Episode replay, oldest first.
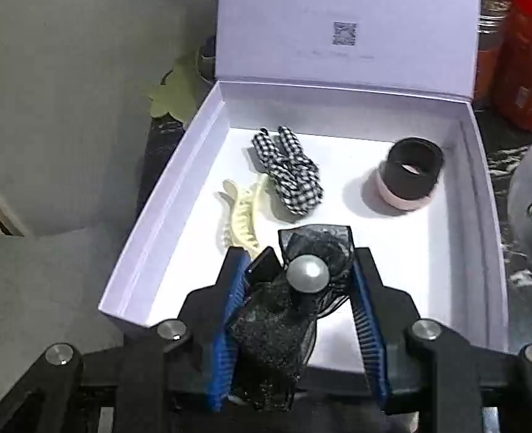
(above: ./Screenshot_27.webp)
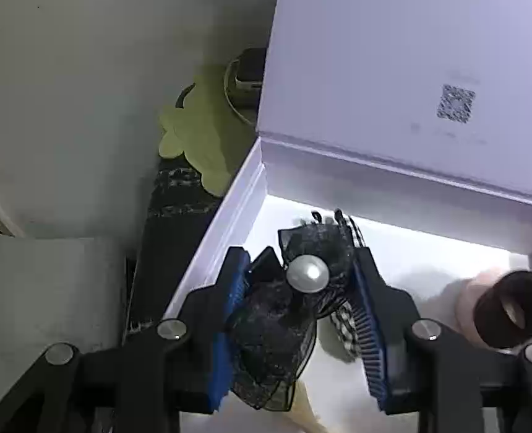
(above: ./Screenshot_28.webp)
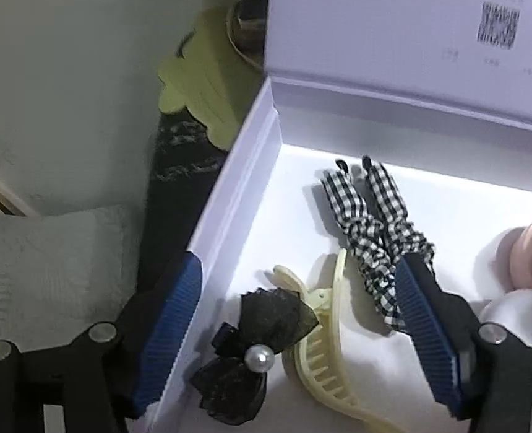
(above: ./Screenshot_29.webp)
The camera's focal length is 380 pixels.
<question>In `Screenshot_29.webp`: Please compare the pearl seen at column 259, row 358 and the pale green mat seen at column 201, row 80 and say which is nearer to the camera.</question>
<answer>pearl</answer>
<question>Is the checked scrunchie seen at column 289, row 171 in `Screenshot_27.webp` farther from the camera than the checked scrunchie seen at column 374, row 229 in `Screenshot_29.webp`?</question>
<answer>yes</answer>
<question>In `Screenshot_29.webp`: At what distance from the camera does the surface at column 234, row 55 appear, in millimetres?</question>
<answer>277</answer>
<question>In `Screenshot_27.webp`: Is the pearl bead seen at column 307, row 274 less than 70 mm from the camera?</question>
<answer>no</answer>
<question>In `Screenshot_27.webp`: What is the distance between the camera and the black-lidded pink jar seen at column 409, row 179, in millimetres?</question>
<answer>250</answer>
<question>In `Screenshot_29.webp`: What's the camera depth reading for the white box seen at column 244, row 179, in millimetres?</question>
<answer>184</answer>
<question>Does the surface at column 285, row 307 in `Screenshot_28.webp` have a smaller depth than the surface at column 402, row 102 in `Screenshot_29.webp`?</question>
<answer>yes</answer>
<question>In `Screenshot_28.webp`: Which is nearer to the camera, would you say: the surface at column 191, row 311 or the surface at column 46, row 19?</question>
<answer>surface at column 191, row 311</answer>
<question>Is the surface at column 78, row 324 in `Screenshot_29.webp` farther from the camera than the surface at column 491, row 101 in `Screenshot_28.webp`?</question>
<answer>yes</answer>
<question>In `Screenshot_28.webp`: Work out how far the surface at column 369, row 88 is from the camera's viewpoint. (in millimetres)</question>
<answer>196</answer>
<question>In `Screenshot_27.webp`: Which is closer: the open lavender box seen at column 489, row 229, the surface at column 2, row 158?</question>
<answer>open lavender box seen at column 489, row 229</answer>
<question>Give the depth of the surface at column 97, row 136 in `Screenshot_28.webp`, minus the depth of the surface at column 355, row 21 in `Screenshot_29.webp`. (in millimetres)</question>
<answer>291</answer>
